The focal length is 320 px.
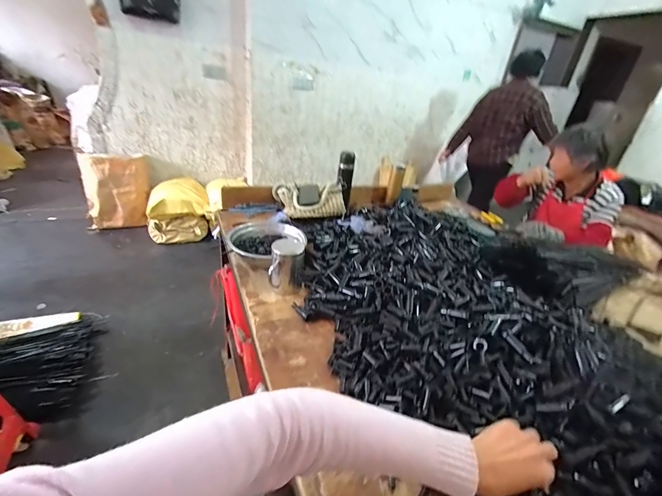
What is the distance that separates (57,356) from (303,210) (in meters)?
1.127

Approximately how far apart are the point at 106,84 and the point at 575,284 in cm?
265.7

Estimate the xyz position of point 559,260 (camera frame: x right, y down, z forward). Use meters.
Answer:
(0.615, 0.035, 0.849)

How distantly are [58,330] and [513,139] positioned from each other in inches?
111.21

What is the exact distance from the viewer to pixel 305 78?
2.365 meters

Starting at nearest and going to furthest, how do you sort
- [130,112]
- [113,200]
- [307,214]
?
1. [307,214]
2. [130,112]
3. [113,200]

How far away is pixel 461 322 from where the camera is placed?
0.634 metres

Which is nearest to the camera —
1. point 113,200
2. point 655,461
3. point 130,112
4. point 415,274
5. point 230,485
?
point 230,485

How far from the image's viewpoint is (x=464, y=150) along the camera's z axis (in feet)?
8.663

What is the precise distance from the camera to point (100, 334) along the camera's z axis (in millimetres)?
1447

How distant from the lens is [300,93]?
7.898 feet

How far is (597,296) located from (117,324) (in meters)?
1.889

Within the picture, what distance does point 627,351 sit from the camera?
609mm

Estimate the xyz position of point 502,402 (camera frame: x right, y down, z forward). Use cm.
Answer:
(27.6, 24.9, 50.6)

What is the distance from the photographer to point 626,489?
42.0 cm

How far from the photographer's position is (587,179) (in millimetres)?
1299

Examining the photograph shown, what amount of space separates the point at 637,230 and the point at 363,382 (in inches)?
79.26

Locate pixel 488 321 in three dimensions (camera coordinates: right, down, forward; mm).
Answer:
(313, 147, 628)

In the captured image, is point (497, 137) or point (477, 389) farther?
point (497, 137)

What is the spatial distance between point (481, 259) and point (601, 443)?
57.4cm

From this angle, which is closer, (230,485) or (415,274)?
(230,485)

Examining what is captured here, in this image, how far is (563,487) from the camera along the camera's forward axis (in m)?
0.434

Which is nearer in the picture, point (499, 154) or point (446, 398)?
point (446, 398)
